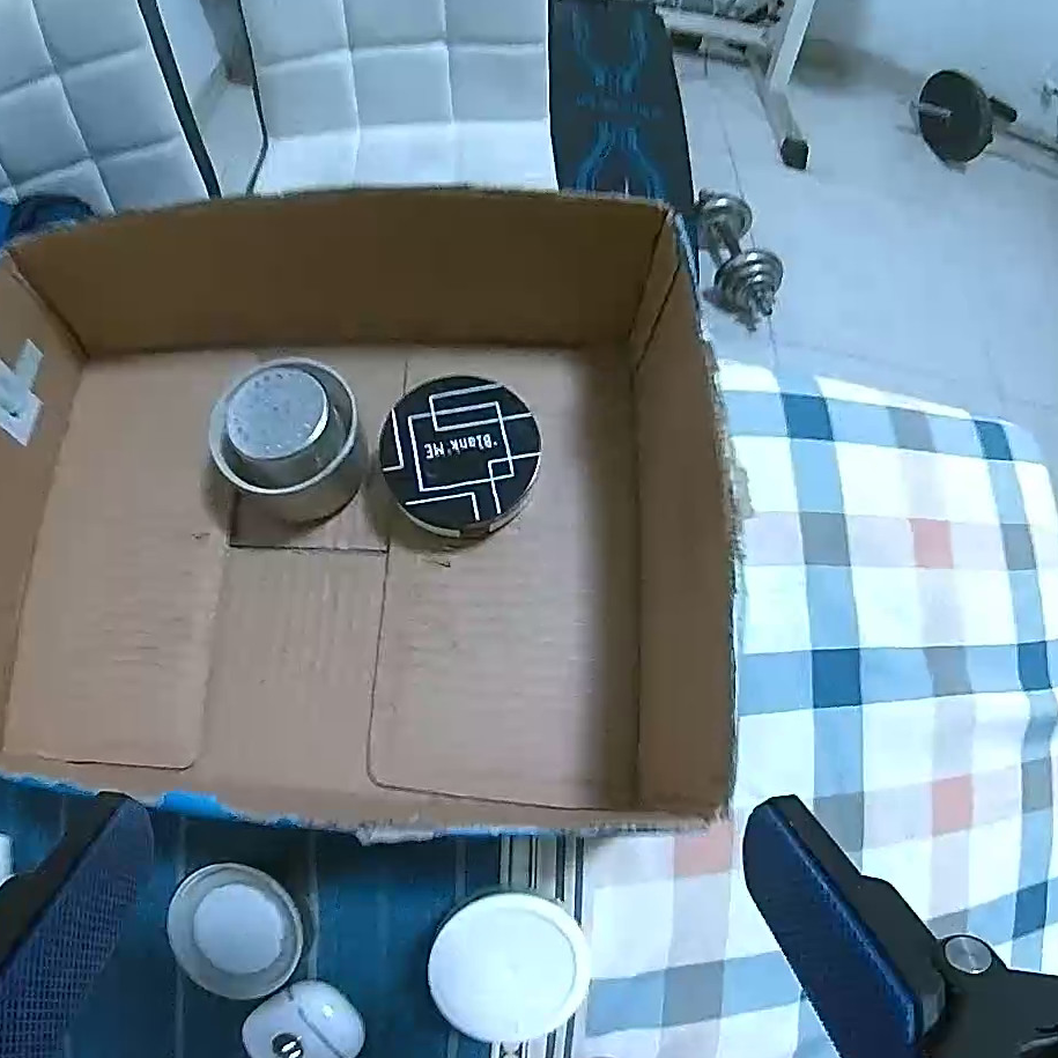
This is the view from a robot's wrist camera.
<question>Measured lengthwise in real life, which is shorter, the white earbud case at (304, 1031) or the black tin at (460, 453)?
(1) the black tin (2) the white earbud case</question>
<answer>(2) the white earbud case</answer>
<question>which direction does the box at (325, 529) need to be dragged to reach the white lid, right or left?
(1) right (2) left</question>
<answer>(1) right</answer>
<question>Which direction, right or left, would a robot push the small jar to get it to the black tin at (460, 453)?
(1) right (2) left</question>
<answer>(1) right</answer>
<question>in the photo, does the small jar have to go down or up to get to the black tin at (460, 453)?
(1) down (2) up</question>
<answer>(2) up</answer>
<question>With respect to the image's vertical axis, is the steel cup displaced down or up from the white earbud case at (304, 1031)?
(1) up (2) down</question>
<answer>(1) up</answer>
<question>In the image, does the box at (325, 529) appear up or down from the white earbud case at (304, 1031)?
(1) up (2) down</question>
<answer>(1) up</answer>
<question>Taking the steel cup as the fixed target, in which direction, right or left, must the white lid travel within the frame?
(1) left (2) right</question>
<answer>(1) left</answer>
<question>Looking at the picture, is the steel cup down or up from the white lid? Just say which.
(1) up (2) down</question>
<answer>(1) up</answer>
